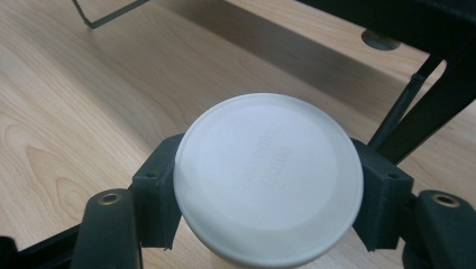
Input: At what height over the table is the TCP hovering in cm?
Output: ~15.7 cm
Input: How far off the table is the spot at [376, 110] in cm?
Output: ~0.0 cm
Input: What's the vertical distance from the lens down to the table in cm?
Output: ~25.5 cm
